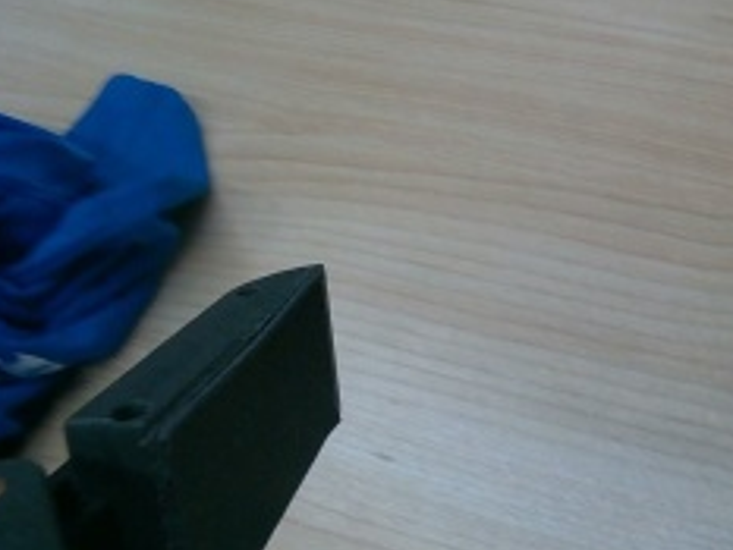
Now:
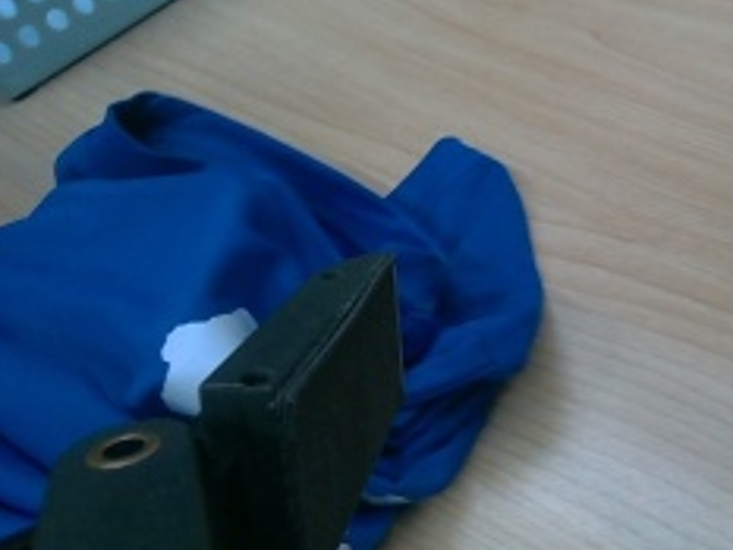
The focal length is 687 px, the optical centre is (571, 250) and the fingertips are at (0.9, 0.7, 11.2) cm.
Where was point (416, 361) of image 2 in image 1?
[40, 238]
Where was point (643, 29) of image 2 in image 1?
out of view
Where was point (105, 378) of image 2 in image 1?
out of view
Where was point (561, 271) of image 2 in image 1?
[233, 169]
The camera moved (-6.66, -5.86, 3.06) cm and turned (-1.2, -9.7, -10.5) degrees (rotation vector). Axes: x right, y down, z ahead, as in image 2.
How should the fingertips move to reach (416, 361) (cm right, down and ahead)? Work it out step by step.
Match in image 1: (40, 238)
Lens distortion: small
With the camera's turn undone = (40, 238) rotated by (1.2, 9.7, 10.5) degrees = (215, 149)
Parallax in y = 149 - 361 = -212 px
Pixels from centre = 149 - 250 = -101 px
Depth = (focal length · move down - pixels from centre · move ahead) / parallax = (687 · (-5.86) - (-101) · 3.06) / (-212) = (-4025.82 - (-309.06)) / (-212) = -3716.76 / (-212) = 17.5 cm
Right of the camera = (x - centre x) · depth / focal length = (416 - 571) · 17.5 / 687 = -3.9 cm
Down from the camera = (y - centre y) · depth / focal length = (361 - 250) · 17.5 / 687 = 2.8 cm
From the fingertips = (right, down, depth) - fingertips = (-3.9, 2.8, 17.5) - (0.9, 0.7, 11.2) = (-4.8, 2.1, 6.3) cm
If I closed now, would that point be between the fingertips? no
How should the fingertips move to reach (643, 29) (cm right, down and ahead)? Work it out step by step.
Match in image 1: out of view, so can't triangulate
Estimated depth ≈ 30.0 cm
Right of the camera = (x - centre x) · depth / focal length = (643 - 571) · 30.0 / 687 = 3.1 cm
Down from the camera = (y - centre y) · depth / focal length = (29 - 250) · 30.0 / 687 = -9.7 cm
From the fingertips = (right, down, depth) - fingertips = (3.1, -9.7, 30.0) - (0.9, 0.7, 11.2) = (2.2, -10.4, 18.8) cm
If I closed now, would that point be between the fingertips? no
